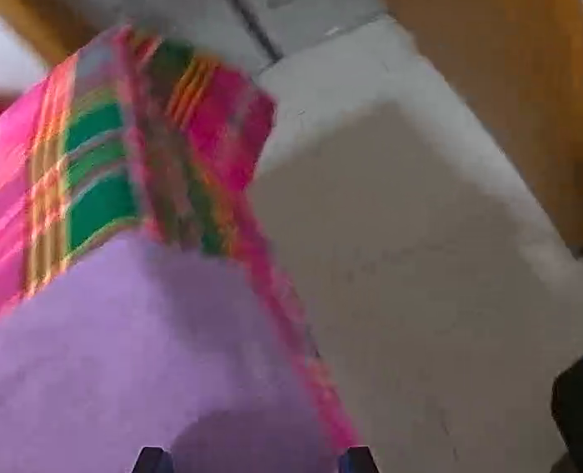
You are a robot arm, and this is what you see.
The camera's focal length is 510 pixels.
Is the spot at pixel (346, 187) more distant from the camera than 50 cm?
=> yes
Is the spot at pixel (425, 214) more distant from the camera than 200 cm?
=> no
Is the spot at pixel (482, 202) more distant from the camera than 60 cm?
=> yes
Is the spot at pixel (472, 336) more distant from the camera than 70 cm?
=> yes
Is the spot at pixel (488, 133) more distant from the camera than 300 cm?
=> no
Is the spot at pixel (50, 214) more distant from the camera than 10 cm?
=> yes
